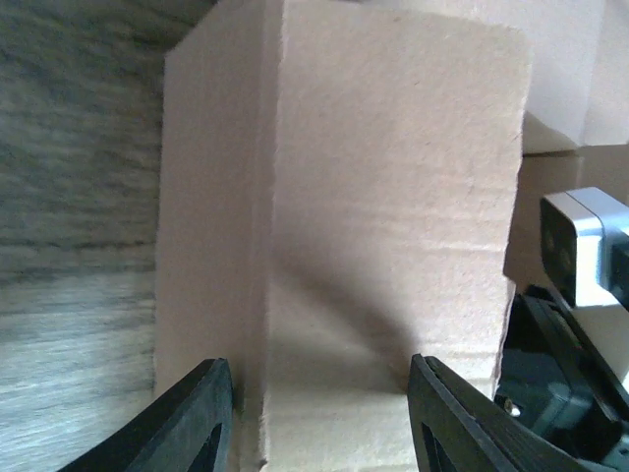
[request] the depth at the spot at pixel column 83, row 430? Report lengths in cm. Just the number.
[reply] 12.4
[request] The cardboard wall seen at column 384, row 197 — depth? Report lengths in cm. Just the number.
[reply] 8.5
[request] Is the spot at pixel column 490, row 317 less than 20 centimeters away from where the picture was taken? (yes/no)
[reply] Yes
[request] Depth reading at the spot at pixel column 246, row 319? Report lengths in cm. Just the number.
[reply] 8.5
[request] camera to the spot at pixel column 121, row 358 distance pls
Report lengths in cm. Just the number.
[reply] 13.0
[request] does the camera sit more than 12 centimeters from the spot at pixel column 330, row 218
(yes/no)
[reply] No
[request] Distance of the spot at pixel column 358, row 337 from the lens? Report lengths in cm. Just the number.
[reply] 8.8
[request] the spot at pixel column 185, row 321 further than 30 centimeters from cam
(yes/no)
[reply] No
